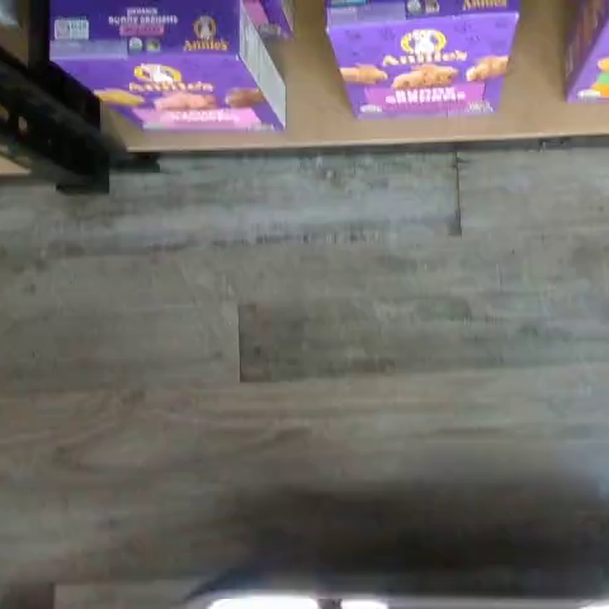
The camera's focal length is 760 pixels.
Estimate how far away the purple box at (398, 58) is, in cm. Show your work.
Physical size: about 13.7 cm
Edge pixels: (336, 58), (508, 58)
Size in the image = 508 - 336 = 172 px
Distance = focal length * physical size / size in the image = 760 * 13.7 / 172 = 60.5 cm
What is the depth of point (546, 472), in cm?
78.4
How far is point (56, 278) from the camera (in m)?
0.822
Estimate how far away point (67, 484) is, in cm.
80.6
